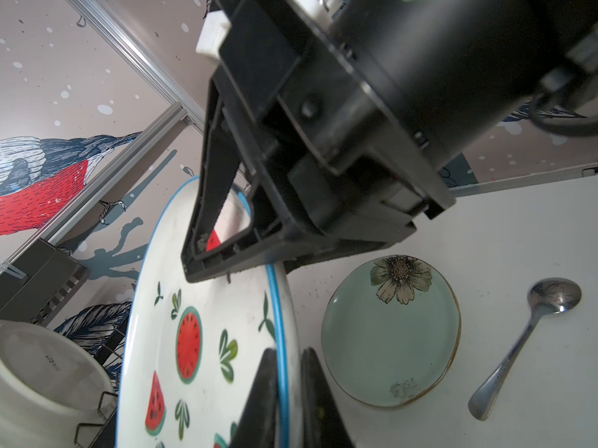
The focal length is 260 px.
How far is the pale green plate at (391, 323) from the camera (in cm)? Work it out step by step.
True size ~ 19.0 cm
Edges: (347, 392), (435, 270)
Apparent size = sqrt((435 - 347)**2 + (392 - 270)**2) = 150 px
Distance from the camera = focal length * true size / apparent size = 260 * 19.0 / 150 = 32.9 cm
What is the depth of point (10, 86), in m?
0.50
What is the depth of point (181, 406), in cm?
14.6
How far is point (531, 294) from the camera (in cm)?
28.7
